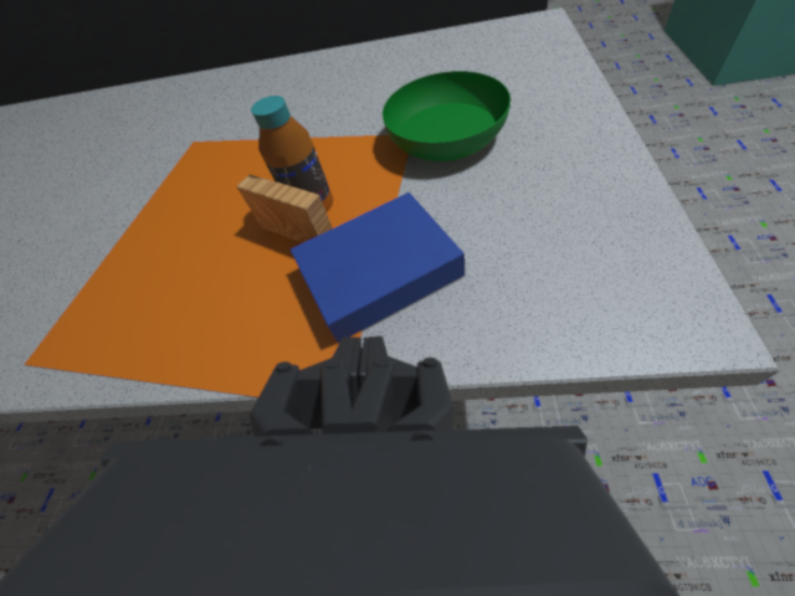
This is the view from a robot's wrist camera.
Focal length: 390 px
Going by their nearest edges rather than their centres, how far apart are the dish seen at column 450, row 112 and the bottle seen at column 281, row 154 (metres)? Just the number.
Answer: 0.083
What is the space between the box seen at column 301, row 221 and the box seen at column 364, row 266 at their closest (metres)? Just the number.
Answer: 0.007
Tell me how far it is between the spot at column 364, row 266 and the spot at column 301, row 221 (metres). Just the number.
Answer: 0.083
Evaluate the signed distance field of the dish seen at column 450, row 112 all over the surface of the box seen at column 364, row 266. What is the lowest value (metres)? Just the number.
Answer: 0.062
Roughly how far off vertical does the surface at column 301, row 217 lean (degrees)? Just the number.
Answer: 0
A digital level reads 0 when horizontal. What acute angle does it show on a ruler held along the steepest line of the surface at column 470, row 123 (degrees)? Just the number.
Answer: 0
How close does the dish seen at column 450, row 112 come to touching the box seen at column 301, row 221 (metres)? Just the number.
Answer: 0.118
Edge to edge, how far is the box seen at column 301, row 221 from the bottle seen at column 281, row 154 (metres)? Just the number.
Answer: 0.006
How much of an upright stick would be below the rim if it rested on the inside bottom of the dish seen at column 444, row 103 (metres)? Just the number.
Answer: 0.031
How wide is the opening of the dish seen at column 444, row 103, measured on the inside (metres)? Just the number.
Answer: 0.136
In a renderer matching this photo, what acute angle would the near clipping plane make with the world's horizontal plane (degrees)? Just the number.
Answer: 36
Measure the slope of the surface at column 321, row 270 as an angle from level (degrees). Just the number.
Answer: 0
